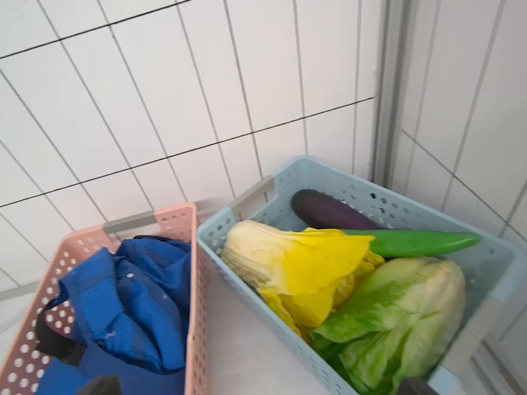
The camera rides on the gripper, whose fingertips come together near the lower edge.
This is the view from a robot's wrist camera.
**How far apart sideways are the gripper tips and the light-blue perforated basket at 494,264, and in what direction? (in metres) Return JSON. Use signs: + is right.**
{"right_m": 0.238}

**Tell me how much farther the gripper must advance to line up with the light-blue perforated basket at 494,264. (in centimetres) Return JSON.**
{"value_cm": 18.5}

